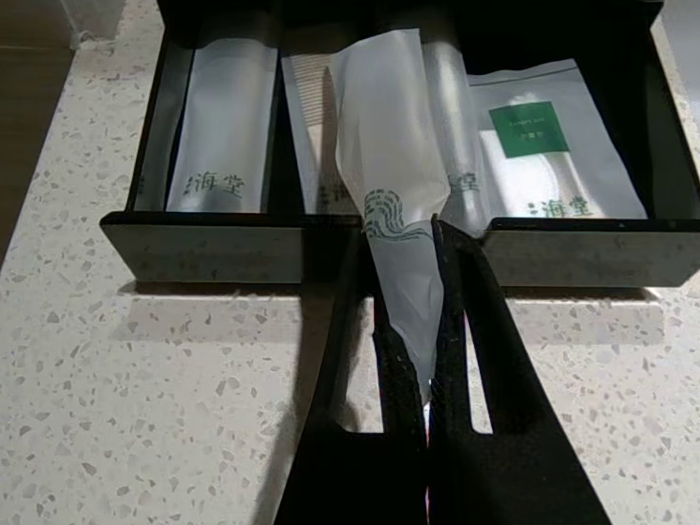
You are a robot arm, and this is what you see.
- sensor-to-narrow tube-like pouch seen at (389,144) distance: 152 mm
- farther from lens, the surface at (12,357) or the surface at (285,29): the surface at (285,29)
- the narrow tube-like pouch seen at (389,144)–the green square seen at (529,130) distance: 132 mm
- depth at the green square seen at (529,130): 262 mm
- the surface at (182,188) depth value: 237 mm
- straight-line distance the surface at (182,188) to the surface at (145,171): 24 mm
- point-to-point distance the surface at (12,357)–the surface at (167,460): 74 mm
- point-to-point distance the surface at (554,350)–the surface at (285,29): 180 mm
